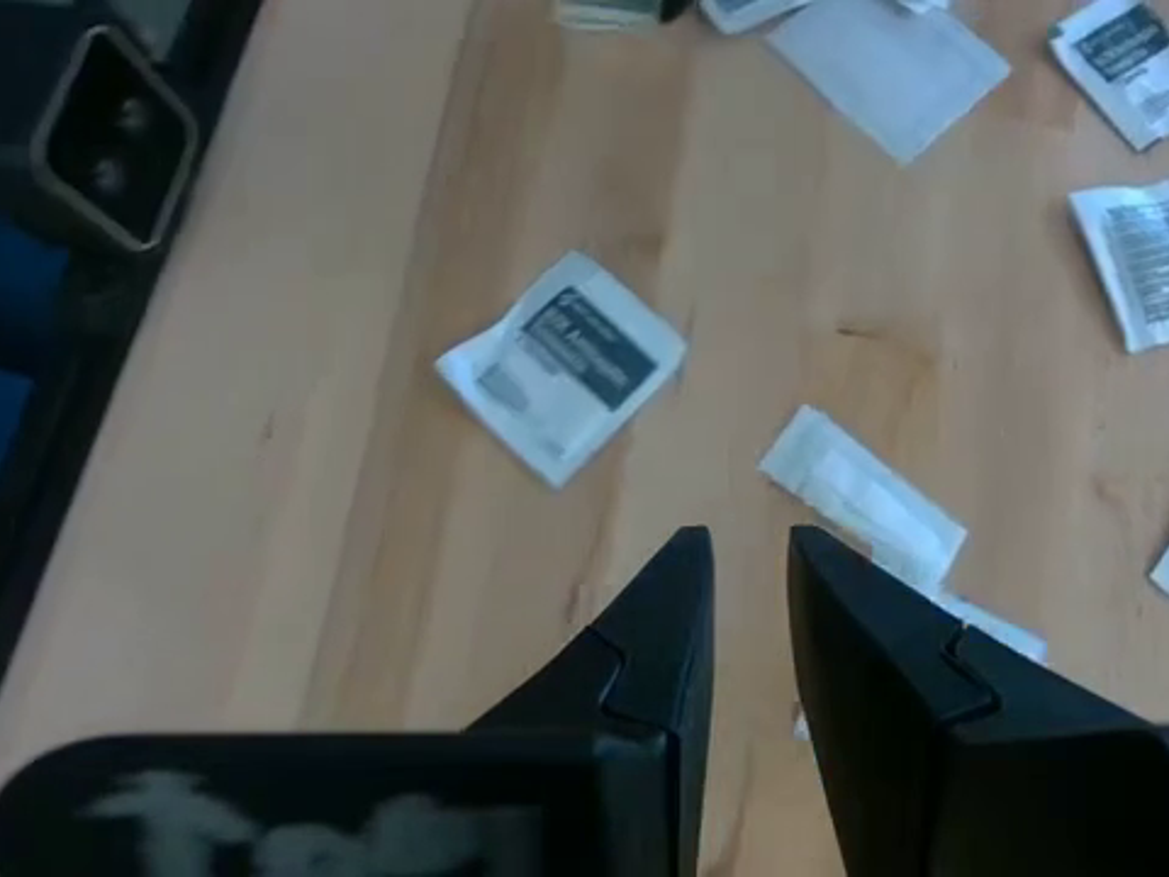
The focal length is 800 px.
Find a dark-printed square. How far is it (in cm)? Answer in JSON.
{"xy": [580, 342], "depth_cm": 23.0}
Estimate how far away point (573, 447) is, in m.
0.222
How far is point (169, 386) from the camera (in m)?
0.215
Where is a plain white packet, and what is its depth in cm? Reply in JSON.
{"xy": [899, 64], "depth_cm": 27.2}
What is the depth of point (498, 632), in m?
0.208
